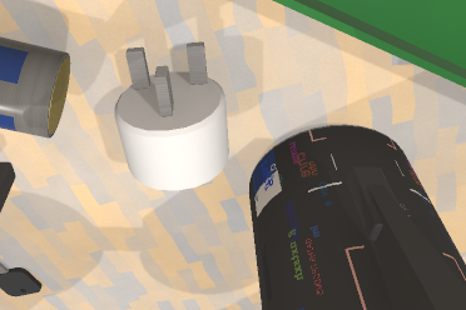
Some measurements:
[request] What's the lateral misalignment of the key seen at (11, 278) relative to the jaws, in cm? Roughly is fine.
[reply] 11 cm to the left
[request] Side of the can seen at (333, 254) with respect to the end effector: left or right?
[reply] right
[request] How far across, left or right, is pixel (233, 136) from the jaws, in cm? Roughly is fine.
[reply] 2 cm to the right
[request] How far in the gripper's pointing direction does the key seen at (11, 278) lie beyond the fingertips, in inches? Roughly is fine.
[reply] 2 in
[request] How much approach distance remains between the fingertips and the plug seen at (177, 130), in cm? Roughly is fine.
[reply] 1 cm
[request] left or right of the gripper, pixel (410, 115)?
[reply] right
